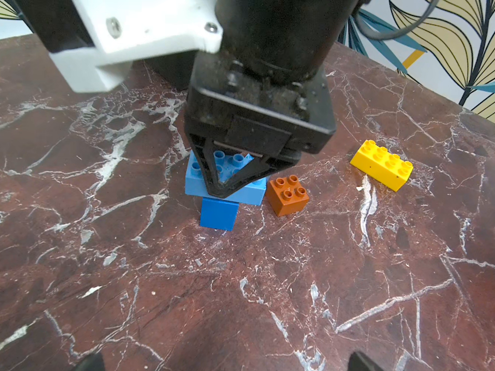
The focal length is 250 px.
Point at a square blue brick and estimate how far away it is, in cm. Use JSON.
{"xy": [218, 217], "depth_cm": 22.8}
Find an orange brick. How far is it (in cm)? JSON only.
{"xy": [287, 196], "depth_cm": 24.7}
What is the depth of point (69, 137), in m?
0.281
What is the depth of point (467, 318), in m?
0.227
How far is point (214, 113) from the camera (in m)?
0.103
